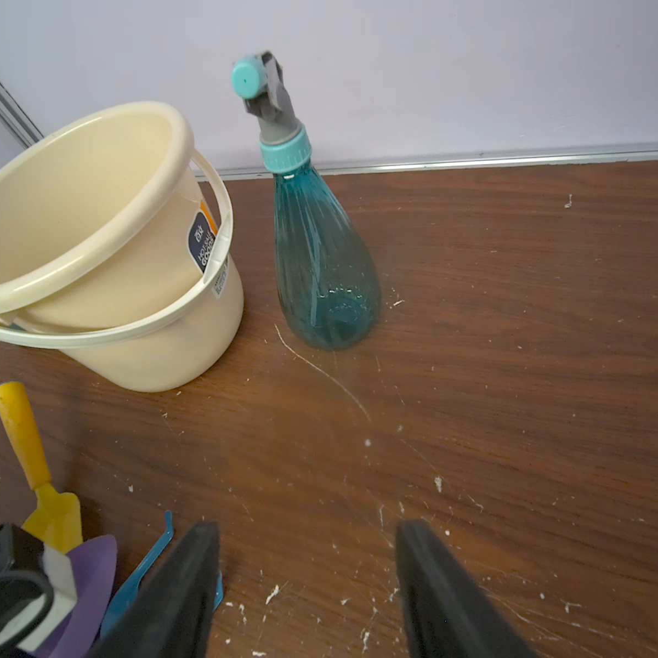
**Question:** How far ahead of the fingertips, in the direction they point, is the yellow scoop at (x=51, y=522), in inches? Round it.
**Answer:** 6

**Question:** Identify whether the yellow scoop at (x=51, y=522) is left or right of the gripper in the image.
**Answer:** left

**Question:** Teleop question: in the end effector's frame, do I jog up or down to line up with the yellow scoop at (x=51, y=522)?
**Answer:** down

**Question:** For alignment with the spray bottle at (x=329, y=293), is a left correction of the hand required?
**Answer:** no

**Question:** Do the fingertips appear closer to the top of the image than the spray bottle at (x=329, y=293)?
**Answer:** no

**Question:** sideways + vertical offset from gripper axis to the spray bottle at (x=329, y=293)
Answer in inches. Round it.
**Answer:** 1 to the right and 1 down

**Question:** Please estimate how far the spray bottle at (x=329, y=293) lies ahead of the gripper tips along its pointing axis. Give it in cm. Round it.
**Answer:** 23

